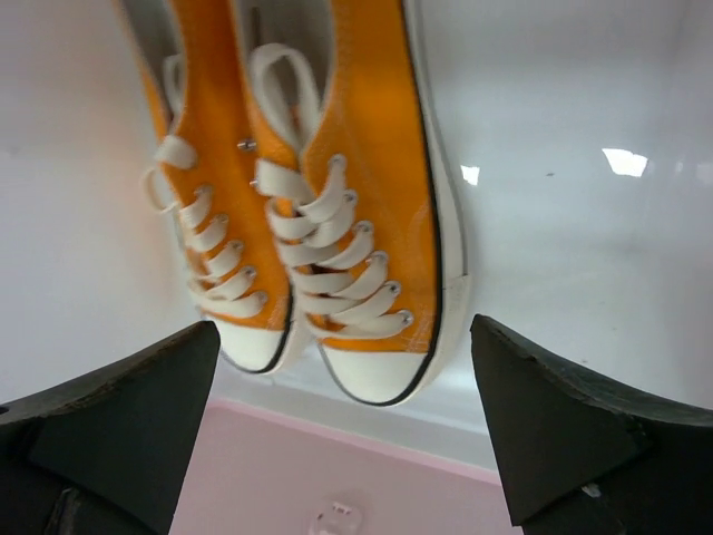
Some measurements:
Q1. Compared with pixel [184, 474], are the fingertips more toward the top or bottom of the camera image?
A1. Top

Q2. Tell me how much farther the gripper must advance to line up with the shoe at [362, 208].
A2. 4.7 cm

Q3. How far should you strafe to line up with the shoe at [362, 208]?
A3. Right: 0.7 cm

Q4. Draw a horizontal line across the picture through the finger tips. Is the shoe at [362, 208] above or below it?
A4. Above

